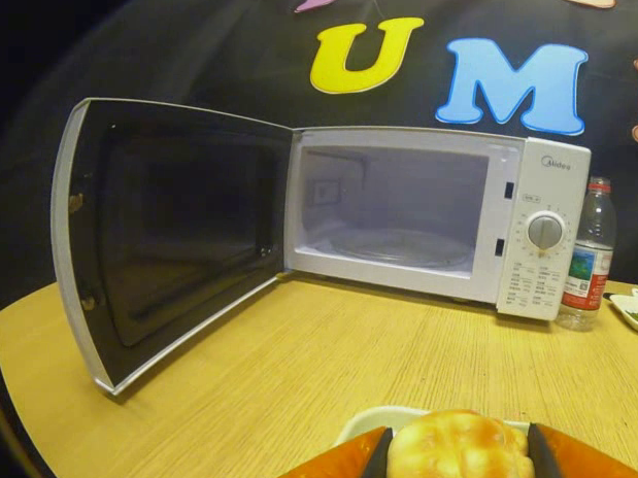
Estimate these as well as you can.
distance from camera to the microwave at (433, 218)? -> 16.8 inches.
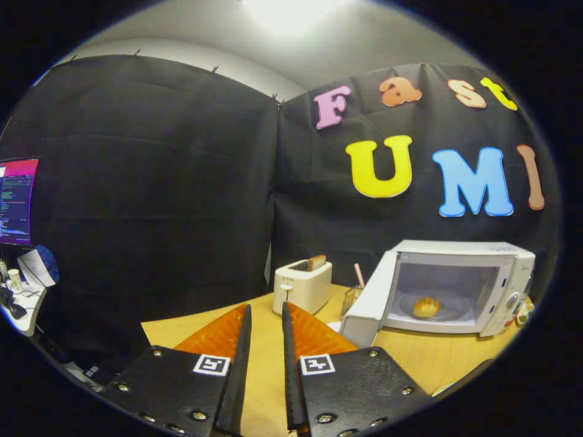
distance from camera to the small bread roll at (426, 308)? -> 13.7 inches.
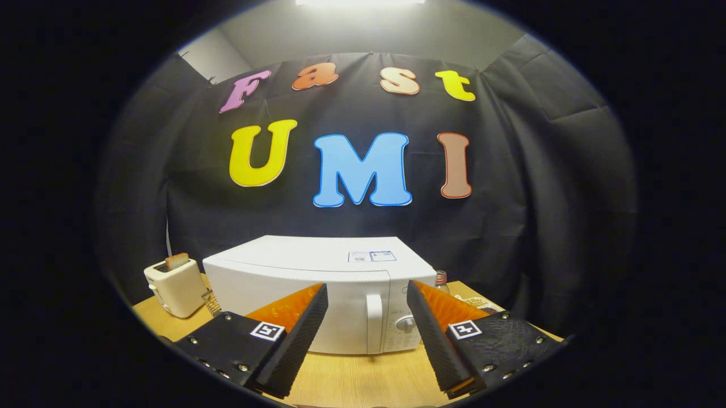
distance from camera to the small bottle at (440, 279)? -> 11.1 inches.
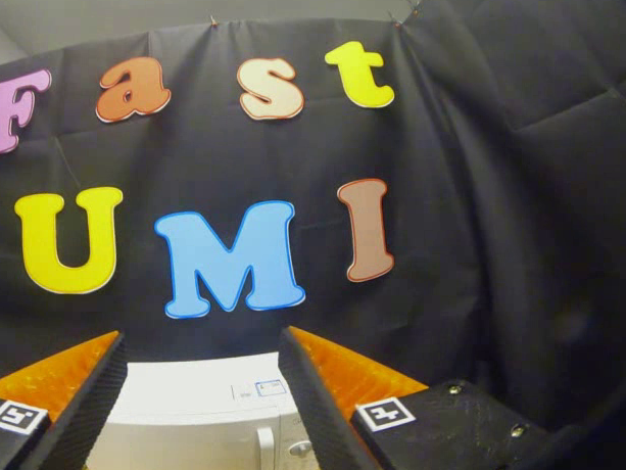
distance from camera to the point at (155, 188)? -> 28.1 inches.
